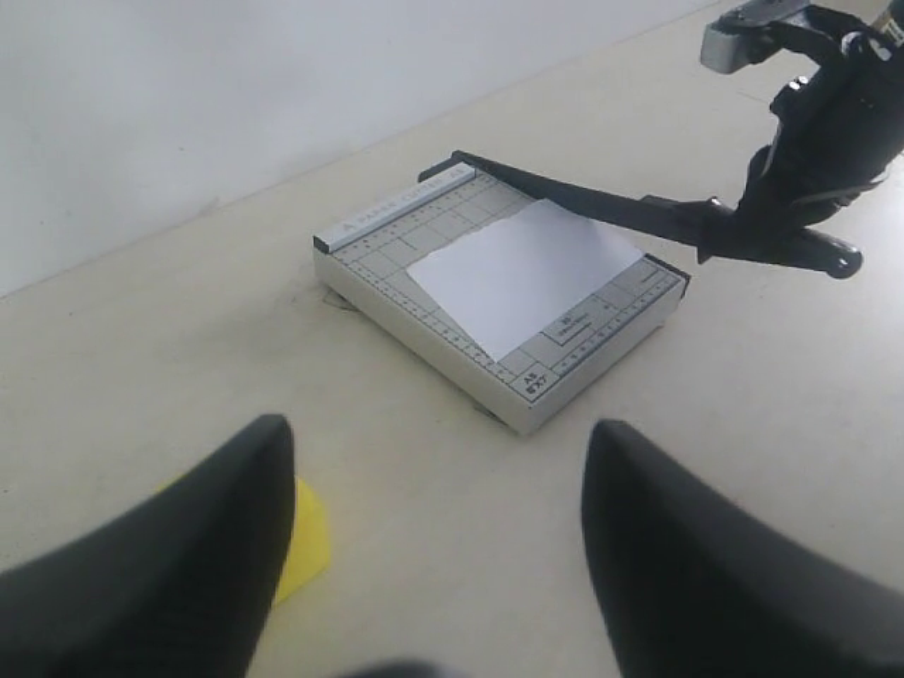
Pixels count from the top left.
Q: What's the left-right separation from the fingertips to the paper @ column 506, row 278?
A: right: 5.3 cm
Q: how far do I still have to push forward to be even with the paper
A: 37.6 cm
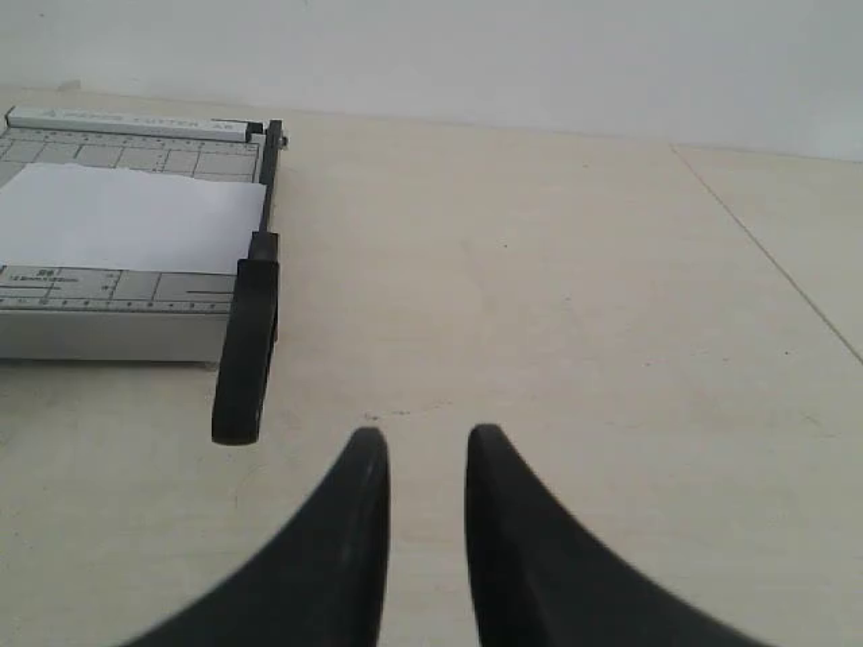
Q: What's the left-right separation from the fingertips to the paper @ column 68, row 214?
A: left: 20.9 cm
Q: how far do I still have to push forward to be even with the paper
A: 29.2 cm
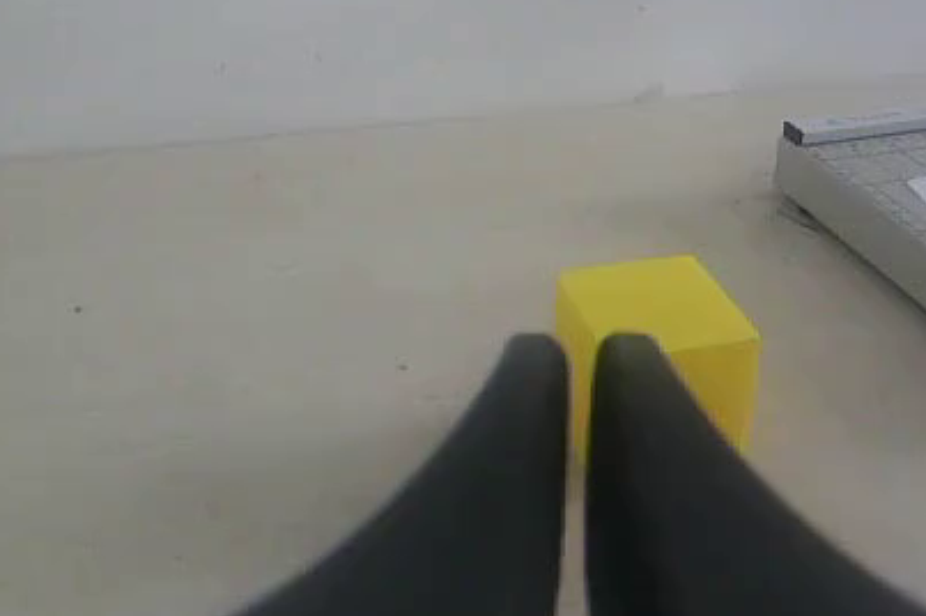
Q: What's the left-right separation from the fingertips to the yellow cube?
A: right: 3.9 cm
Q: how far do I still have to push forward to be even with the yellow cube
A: 27.4 cm
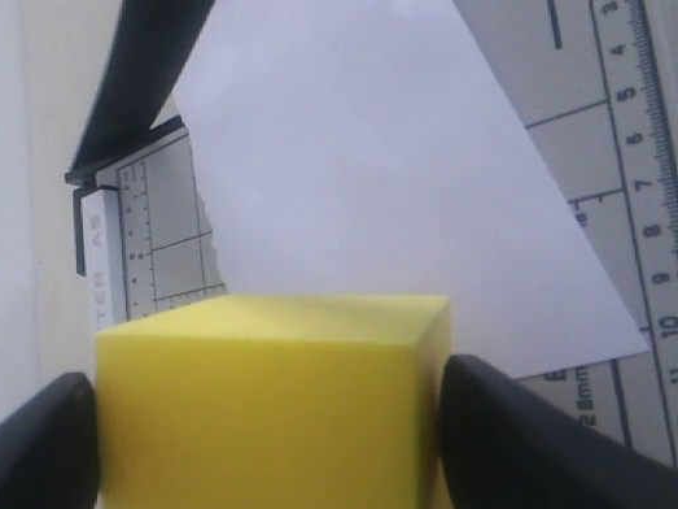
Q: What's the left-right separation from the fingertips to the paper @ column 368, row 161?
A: right: 3.5 cm
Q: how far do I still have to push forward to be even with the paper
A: 8.0 cm
